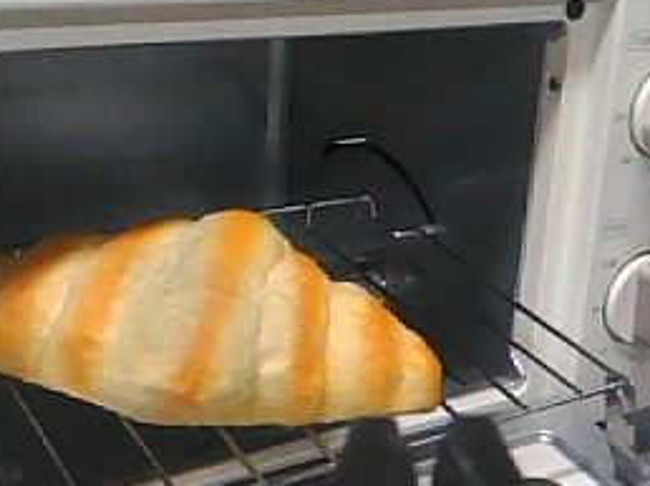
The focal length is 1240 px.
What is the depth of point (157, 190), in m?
0.59
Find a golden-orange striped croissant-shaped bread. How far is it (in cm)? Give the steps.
Pixel: (180, 316)
Endpoints: (177, 220), (177, 424)
Size in pixels = 424 − 220 = 204 px
Actual size ≈ 6.1 cm
Depth = focal length × actual size / size in pixels = 1240 × 6.1 / 204 = 37.1 cm
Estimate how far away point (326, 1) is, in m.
0.35
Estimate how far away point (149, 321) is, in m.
0.34
